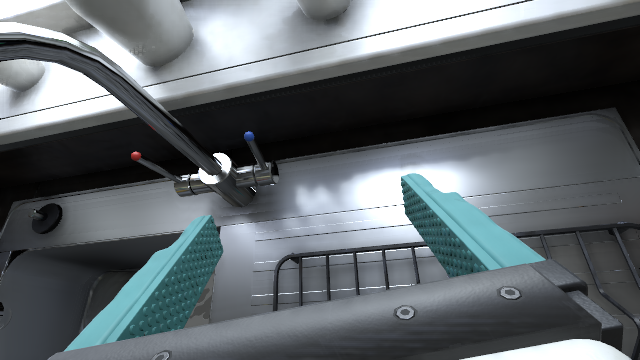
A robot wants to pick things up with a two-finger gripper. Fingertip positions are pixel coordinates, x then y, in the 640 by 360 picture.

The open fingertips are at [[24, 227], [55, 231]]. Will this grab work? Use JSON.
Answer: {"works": false, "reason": "slips"}

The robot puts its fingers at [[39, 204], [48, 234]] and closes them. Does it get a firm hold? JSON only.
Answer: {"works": true}

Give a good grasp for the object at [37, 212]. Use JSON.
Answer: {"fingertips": [[32, 238], [58, 198]]}

